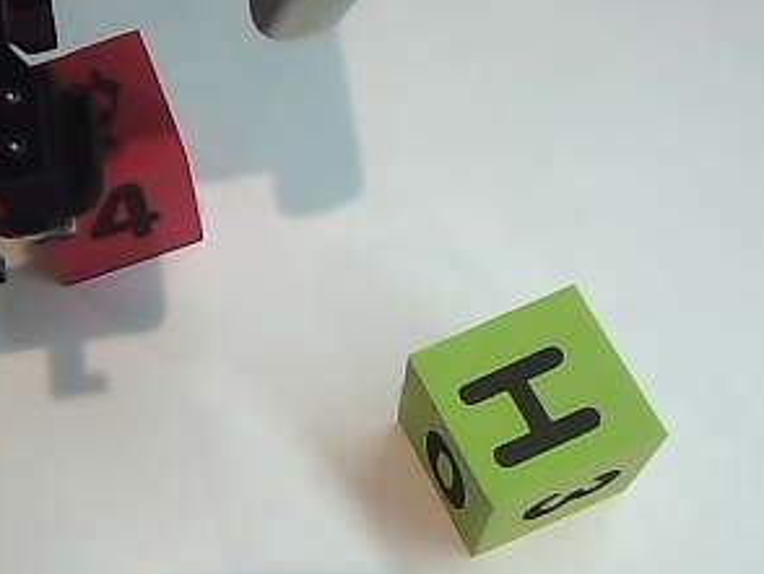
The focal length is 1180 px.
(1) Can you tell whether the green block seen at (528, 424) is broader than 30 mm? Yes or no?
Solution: yes
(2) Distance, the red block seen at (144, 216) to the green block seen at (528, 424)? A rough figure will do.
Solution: 139 mm
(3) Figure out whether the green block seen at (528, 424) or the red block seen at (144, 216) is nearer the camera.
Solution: the green block
